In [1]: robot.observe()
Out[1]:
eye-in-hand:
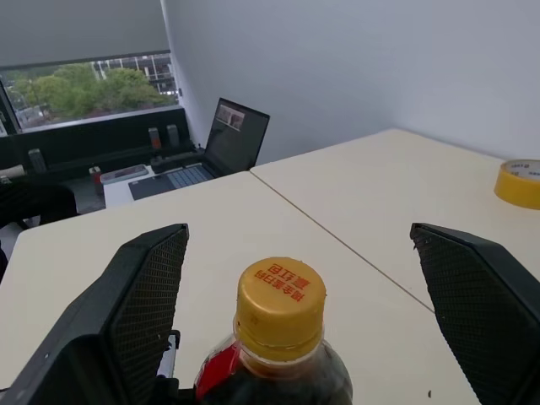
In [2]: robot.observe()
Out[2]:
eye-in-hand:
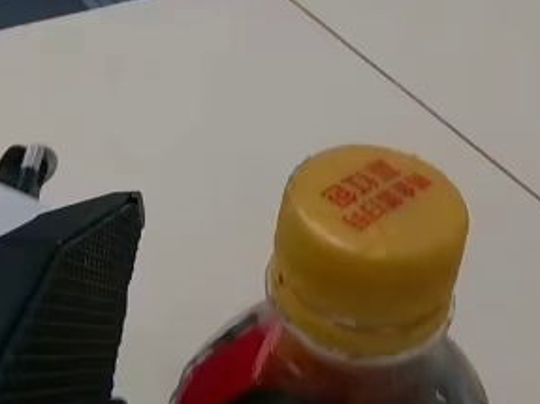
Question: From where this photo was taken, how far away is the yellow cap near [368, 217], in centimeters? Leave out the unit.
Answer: 9.1

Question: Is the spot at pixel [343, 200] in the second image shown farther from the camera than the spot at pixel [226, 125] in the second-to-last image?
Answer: No.

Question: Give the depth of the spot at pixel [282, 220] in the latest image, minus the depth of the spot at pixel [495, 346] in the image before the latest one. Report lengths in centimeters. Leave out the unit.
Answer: 2.9

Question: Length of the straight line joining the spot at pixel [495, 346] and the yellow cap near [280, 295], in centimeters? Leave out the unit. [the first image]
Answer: 4.8

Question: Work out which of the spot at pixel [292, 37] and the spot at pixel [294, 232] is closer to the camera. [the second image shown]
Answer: spot at pixel [294, 232]

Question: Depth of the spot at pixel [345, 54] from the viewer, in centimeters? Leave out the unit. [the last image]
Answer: 53.7

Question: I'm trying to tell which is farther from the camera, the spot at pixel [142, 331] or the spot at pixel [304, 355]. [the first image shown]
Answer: spot at pixel [304, 355]

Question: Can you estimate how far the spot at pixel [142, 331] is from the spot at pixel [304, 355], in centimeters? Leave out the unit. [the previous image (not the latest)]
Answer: 4.6

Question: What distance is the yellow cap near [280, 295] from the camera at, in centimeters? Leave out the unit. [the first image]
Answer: 8.9

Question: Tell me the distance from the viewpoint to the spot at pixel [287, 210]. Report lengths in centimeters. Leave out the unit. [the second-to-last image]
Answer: 53.6

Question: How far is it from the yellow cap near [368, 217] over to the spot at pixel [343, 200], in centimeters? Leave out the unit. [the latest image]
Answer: 0.4

